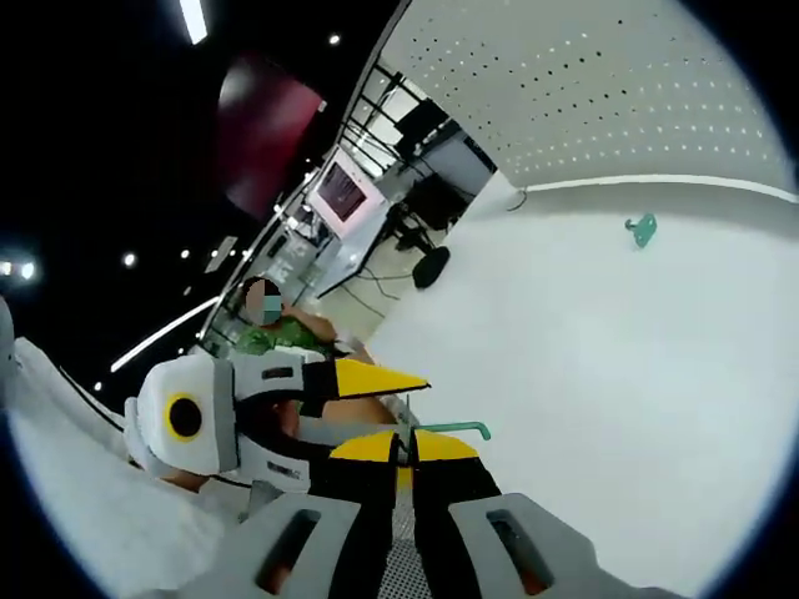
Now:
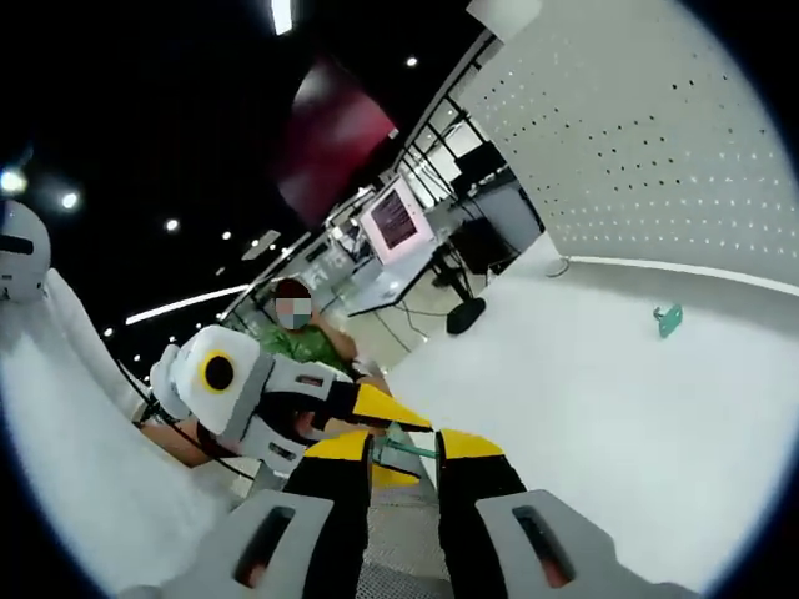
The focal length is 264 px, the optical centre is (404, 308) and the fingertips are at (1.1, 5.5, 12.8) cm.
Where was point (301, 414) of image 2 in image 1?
[283, 408]
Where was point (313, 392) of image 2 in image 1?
[288, 384]
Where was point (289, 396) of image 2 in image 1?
[263, 396]
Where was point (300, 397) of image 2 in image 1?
[275, 393]
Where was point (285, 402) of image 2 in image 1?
[262, 404]
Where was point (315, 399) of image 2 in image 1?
[292, 392]
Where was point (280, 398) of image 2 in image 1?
[255, 402]
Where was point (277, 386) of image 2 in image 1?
[247, 391]
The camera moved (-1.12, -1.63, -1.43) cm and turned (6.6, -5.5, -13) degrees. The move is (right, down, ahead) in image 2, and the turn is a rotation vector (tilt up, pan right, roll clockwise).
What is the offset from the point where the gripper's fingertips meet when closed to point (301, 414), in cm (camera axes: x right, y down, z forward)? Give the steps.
Same point in image 1: (283, 408)
Lens distortion: too large to triangulate
Depth ≈ 19.3 cm
Right of the camera ≈ -8.4 cm
Down from the camera ≈ 8.7 cm
From the fingertips = (right, down, depth) − fingertips = (-8.4, 8.7, 19.3) − (1.1, 5.5, 12.8) = (-9.5, 3.2, 6.5) cm
Between the fingers? no
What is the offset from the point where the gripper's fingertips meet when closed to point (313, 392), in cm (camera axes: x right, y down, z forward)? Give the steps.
Same point in image 1: (288, 384)
Lens distortion: too large to triangulate
Depth ≈ 16.5 cm
Right of the camera ≈ -6.1 cm
Down from the camera ≈ 5.7 cm
From the fingertips = (right, down, depth) − fingertips = (-6.1, 5.7, 16.5) − (1.1, 5.5, 12.8) = (-7.2, 0.2, 3.7) cm
Between the fingers? no
